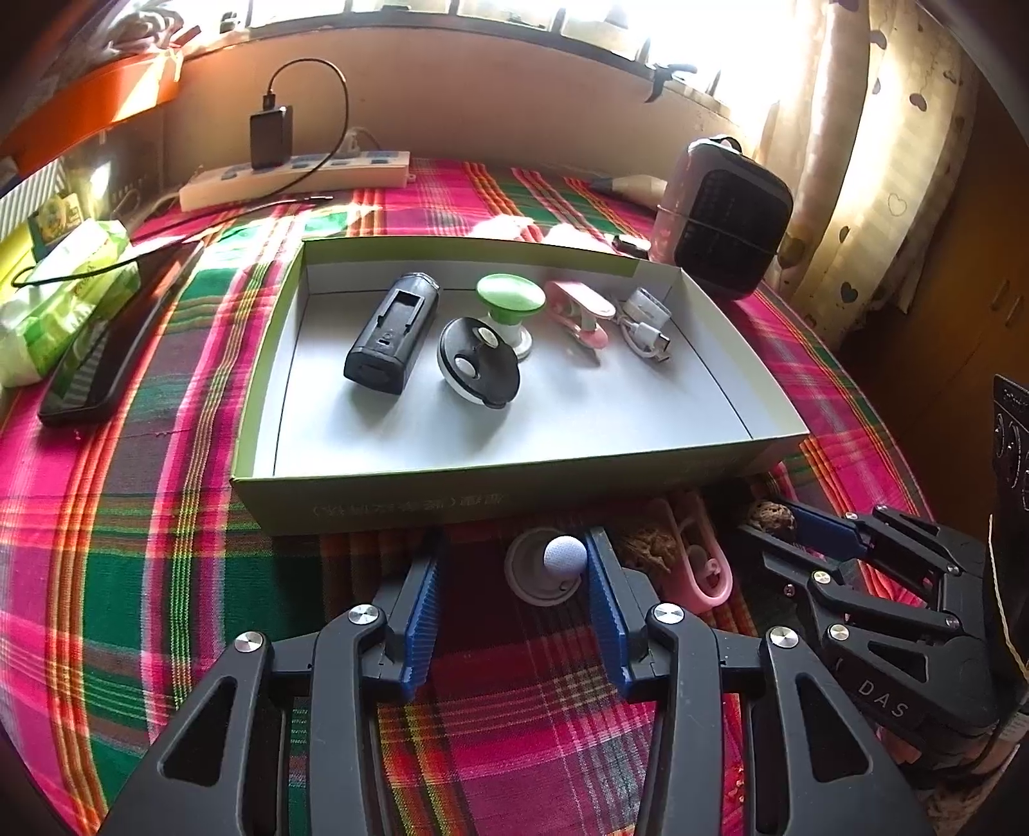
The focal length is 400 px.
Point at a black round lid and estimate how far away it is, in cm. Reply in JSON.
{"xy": [477, 370], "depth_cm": 15.5}
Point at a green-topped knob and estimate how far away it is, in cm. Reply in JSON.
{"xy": [508, 302], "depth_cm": 16.9}
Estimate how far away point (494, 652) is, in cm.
11.1
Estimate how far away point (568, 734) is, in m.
0.10
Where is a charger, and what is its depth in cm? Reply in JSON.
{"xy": [270, 137], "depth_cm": 24.9}
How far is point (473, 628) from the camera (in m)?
0.12
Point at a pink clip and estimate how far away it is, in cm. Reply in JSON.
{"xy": [579, 312], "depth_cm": 20.5}
